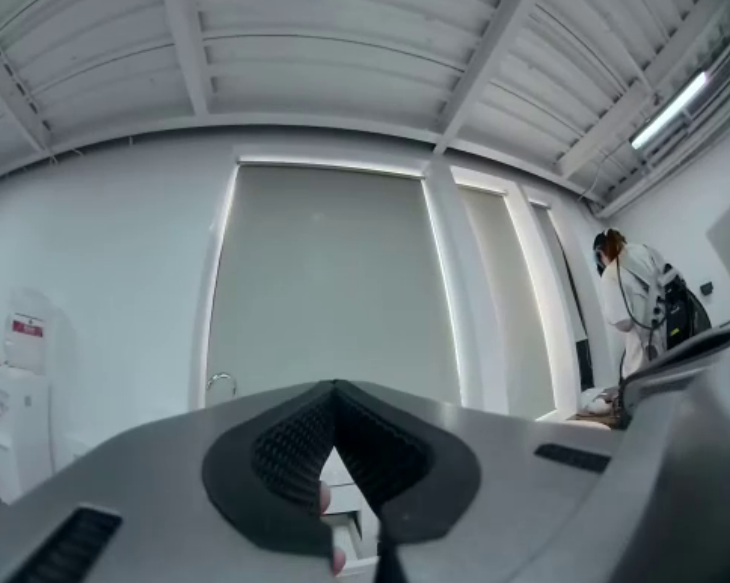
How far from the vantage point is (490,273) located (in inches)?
68.10

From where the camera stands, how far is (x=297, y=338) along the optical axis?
1208 mm

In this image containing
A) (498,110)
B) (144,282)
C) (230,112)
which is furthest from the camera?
(498,110)

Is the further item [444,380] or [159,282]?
[444,380]

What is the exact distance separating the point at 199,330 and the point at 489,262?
6.741 ft

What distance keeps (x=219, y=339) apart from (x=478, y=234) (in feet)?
6.706

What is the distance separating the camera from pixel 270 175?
4.757ft

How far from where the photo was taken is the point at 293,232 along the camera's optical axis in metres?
1.374

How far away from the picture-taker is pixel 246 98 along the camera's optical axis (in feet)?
3.860

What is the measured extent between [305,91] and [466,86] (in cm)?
118.0

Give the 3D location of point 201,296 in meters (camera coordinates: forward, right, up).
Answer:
(1.001, -0.844, -0.036)

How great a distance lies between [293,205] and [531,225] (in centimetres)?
211.9

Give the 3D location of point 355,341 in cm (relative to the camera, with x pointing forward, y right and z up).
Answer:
(129.1, -5.3, -28.5)

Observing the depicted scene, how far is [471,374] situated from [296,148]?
193.6 centimetres

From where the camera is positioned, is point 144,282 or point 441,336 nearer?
point 144,282

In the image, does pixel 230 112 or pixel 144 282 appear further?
pixel 230 112

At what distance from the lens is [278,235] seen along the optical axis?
1.340 meters

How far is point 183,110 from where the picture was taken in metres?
1.037

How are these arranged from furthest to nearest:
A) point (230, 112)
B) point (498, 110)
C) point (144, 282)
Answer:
point (498, 110)
point (230, 112)
point (144, 282)

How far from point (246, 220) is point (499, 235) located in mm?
2080

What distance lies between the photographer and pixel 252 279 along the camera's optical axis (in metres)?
1.221

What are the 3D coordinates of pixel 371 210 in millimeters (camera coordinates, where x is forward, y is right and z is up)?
(1587, 57, 589)

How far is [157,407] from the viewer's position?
75.8 centimetres
